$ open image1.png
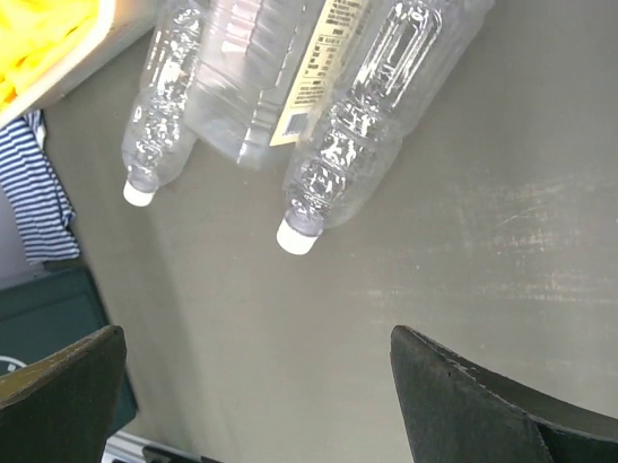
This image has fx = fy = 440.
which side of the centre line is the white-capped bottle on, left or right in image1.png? right
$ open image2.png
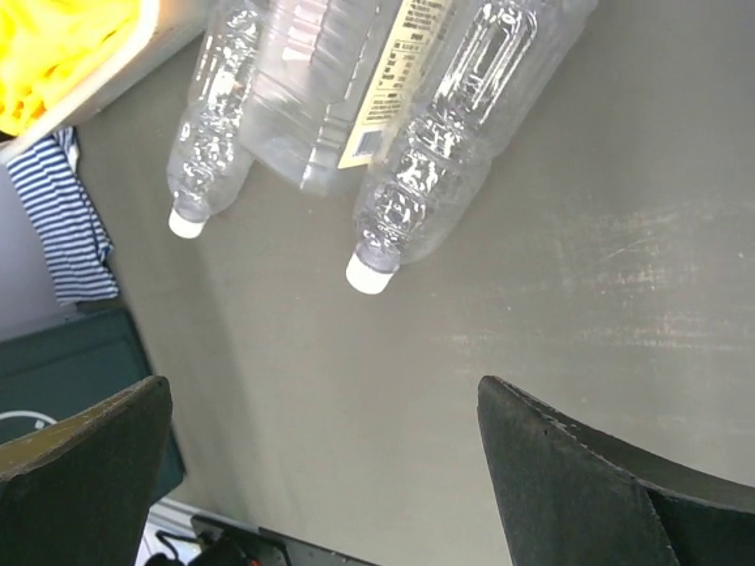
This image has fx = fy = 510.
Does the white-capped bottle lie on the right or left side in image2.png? right
